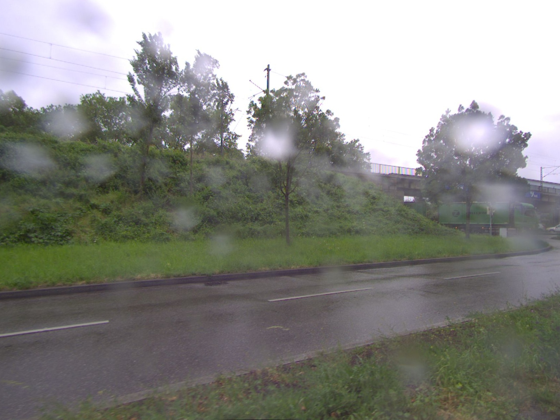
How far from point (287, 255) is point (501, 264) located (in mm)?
7732

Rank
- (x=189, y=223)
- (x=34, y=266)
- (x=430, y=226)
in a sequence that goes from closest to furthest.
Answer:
(x=34, y=266) → (x=189, y=223) → (x=430, y=226)

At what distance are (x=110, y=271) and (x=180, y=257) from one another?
2898 mm

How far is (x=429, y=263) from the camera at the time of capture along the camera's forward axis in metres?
15.3

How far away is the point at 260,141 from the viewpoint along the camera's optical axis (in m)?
14.2

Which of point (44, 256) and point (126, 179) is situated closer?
point (44, 256)

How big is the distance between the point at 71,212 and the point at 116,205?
2175 millimetres

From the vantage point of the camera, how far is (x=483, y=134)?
23126 mm

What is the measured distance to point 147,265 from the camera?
927 centimetres

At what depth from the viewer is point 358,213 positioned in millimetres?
25510

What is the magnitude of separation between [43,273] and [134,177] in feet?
38.6

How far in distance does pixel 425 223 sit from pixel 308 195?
9.51 metres

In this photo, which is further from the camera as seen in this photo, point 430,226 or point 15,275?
point 430,226

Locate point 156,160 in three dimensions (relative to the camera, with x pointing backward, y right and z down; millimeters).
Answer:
(-22304, -8140, -3107)

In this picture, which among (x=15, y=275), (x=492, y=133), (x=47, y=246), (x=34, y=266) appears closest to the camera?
(x=15, y=275)

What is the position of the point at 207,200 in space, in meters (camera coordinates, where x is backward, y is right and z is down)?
(-19.48, -4.14, -0.53)

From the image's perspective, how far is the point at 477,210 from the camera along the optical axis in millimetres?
41570

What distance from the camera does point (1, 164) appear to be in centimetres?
1628

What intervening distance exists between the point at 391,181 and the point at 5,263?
3695 centimetres

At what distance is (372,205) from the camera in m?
28.0

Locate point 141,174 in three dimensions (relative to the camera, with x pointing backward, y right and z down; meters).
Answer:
(-19.66, -8.03, -1.98)

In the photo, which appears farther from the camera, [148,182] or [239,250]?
[148,182]

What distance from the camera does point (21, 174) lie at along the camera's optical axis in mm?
15946
